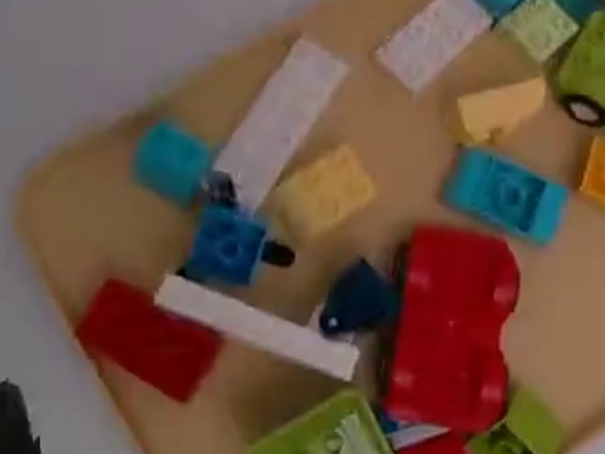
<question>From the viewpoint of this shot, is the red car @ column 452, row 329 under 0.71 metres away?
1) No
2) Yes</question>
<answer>2</answer>
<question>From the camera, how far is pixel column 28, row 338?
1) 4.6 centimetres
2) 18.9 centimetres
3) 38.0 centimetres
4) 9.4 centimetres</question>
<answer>3</answer>
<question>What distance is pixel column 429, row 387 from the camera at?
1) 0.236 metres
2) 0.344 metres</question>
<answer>2</answer>
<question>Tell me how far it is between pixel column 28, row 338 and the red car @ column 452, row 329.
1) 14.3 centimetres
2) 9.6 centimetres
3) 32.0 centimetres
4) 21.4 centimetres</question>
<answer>4</answer>
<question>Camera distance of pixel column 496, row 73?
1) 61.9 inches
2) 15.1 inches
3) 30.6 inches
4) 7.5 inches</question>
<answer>2</answer>
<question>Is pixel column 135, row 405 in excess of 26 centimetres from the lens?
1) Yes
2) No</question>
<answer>1</answer>
